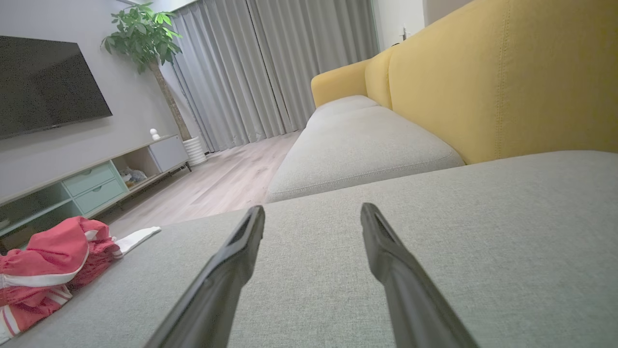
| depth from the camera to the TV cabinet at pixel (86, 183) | 1.841 metres |
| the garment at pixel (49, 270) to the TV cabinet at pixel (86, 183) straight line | 2.038 metres |
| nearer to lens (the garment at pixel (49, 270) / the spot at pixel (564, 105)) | The garment at pixel (49, 270) |
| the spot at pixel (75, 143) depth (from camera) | 2.117 metres |
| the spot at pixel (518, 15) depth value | 0.423 metres |
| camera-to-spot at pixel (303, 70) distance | 3.461 metres |
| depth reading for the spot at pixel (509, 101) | 0.478 metres |
